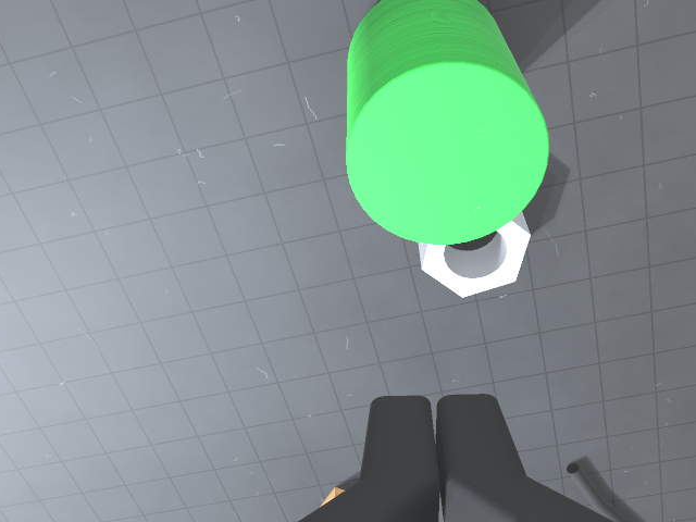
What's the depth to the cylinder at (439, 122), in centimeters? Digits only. 21.7
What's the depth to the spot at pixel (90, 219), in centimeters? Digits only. 32.6
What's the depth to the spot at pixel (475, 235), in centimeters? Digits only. 23.7
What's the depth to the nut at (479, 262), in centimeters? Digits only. 32.5
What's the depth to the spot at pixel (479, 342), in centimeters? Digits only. 36.1
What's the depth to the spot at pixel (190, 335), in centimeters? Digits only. 36.0
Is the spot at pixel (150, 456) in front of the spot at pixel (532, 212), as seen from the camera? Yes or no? No
